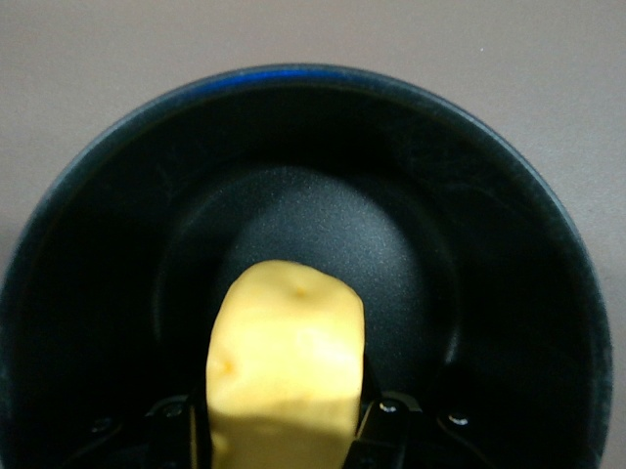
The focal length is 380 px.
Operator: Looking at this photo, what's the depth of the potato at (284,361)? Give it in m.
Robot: 0.118
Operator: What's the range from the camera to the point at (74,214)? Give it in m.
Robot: 0.110
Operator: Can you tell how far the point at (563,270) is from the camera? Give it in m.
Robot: 0.106
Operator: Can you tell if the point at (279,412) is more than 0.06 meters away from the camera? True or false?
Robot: true
